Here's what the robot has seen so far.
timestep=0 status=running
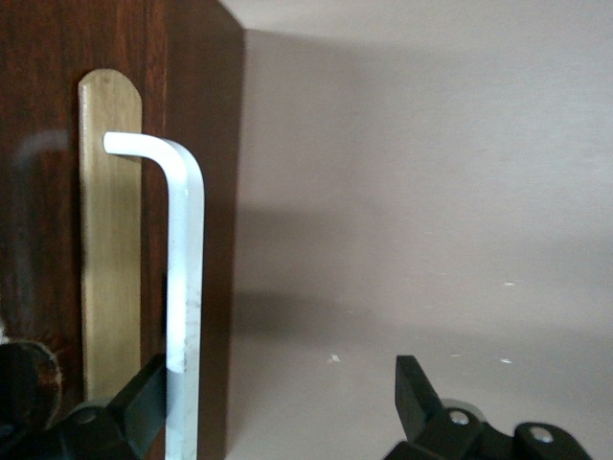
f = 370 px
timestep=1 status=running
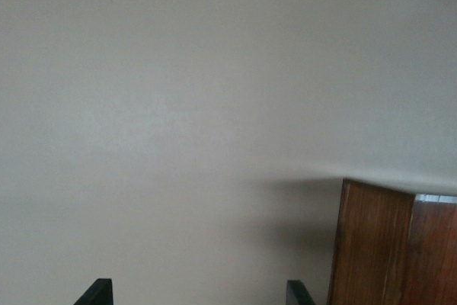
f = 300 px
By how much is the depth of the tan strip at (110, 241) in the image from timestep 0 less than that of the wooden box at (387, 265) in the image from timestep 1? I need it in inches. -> 8.2
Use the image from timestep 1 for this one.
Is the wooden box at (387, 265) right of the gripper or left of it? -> right
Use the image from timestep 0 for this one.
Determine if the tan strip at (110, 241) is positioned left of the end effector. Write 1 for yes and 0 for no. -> 1
